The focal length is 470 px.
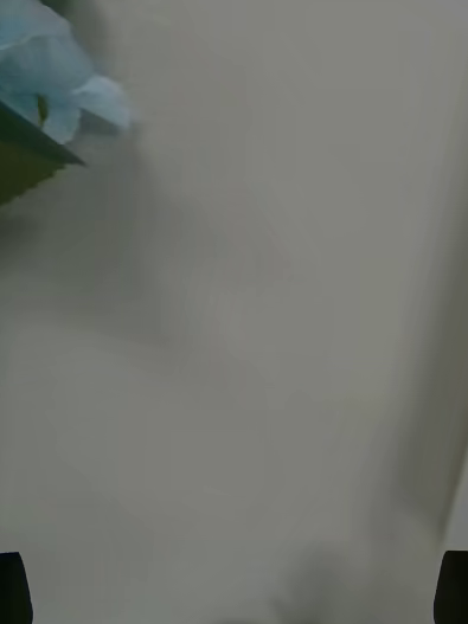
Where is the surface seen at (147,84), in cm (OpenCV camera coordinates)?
(-3.9, -10.3, 21.3)

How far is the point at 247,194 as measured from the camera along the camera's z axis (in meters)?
0.213

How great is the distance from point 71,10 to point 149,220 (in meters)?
0.102

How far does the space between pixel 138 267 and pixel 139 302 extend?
0.053 feet

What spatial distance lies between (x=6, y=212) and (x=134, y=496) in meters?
0.142

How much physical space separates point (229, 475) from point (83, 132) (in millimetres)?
170

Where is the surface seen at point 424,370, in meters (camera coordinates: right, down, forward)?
(0.086, 0.026, 0.212)

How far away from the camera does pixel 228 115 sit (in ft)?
0.701

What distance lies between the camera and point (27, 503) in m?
0.207

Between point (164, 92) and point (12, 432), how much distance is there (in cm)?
17.0

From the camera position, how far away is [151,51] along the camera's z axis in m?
0.214

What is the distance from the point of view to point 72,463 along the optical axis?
0.208 m

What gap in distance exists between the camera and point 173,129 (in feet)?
0.699

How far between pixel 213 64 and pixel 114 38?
0.047 meters

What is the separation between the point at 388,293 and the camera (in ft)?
0.698

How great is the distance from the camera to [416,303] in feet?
0.698

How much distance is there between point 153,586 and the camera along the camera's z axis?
207 mm

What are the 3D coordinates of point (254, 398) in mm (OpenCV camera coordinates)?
(9, 39, 210)
